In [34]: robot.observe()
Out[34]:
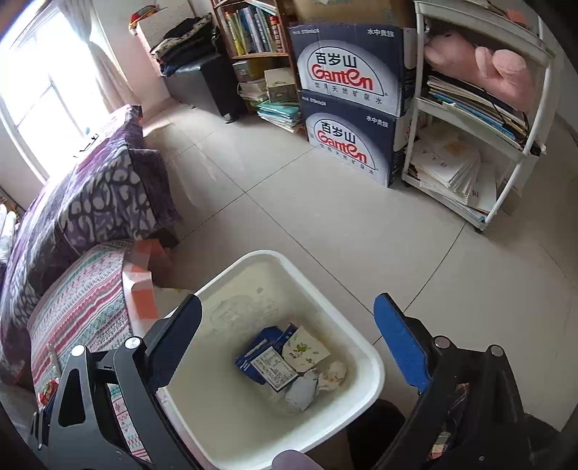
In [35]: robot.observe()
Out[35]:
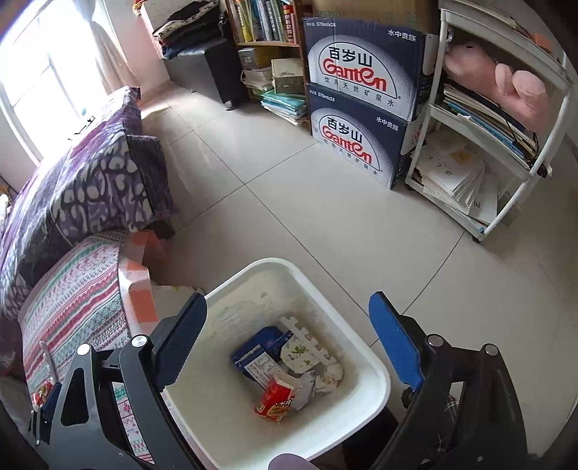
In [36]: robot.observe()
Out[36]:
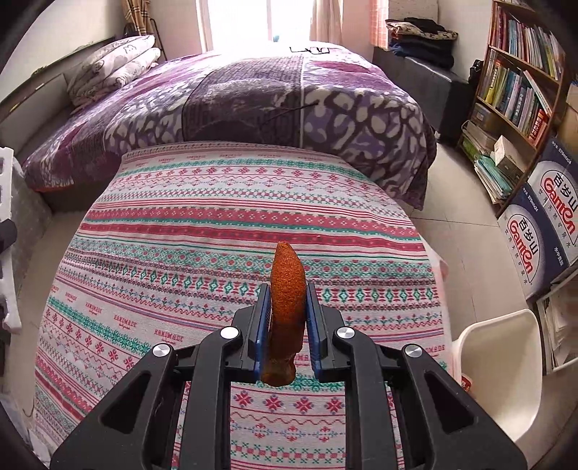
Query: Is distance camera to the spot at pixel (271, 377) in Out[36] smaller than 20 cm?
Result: Yes.
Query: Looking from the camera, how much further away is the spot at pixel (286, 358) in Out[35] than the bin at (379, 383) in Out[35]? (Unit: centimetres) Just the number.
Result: 21.6
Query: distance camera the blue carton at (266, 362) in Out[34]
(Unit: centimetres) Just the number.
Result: 37.4
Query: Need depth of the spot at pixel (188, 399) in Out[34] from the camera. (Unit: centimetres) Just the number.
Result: 20.6
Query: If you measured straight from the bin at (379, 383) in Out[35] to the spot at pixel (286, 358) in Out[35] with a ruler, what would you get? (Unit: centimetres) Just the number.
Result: 25.4
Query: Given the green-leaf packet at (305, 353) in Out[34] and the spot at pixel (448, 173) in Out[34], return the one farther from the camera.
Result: spot at pixel (448, 173) in Out[34]
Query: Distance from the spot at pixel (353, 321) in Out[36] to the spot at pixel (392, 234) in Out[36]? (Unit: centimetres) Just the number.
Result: 13.5
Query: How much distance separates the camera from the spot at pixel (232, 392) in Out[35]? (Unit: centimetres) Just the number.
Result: 32.6
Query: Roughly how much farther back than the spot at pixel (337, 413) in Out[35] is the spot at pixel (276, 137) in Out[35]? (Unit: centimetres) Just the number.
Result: 59.8
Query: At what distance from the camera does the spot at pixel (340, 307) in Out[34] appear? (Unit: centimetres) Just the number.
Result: 47.4
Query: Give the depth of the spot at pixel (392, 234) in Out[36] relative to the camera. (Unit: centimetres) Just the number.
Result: 27.9
